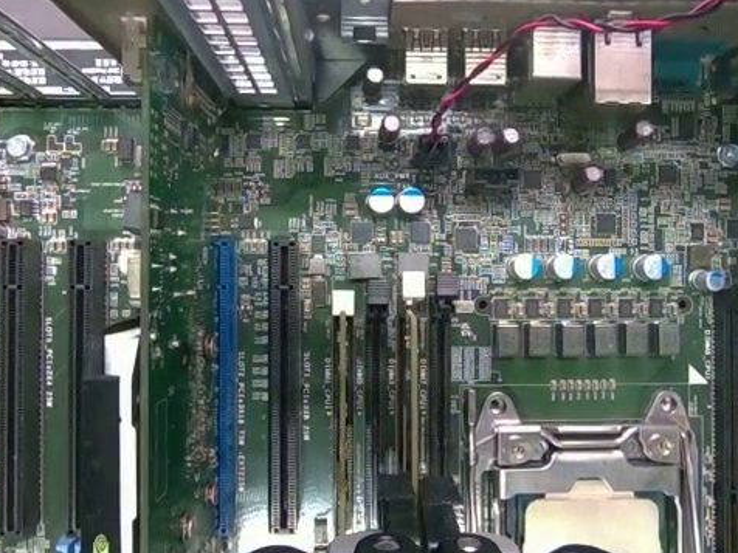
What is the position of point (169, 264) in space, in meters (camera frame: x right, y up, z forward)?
(-0.044, 0.003, 0.137)

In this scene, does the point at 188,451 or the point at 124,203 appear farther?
the point at 124,203

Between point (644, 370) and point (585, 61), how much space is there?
0.328ft

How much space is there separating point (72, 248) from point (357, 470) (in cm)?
11.1

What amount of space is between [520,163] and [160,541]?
0.487 ft

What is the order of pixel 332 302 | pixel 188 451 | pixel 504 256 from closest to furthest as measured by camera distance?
pixel 188 451 → pixel 332 302 → pixel 504 256

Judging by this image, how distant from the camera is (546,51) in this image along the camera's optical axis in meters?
0.171

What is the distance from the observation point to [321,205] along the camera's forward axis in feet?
0.646

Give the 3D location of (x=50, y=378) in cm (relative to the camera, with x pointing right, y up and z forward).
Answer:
(-10.0, -3.2, 19.4)

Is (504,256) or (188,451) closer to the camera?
(188,451)

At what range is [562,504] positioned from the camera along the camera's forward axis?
0.191 m

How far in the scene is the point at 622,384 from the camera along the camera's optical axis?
19.9 cm

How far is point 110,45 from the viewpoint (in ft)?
0.463

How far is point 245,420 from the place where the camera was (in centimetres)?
19.6

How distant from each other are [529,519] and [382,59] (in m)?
0.150

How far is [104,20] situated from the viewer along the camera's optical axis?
129 millimetres

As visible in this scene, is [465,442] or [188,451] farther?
[465,442]

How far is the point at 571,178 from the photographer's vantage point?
199 millimetres

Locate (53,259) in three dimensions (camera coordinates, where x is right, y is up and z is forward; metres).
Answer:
(-0.100, 0.005, 0.195)

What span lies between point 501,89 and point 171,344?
0.122 m

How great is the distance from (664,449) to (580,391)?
31mm

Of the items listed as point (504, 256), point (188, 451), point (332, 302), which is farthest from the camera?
point (504, 256)

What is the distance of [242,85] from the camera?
0.175 m
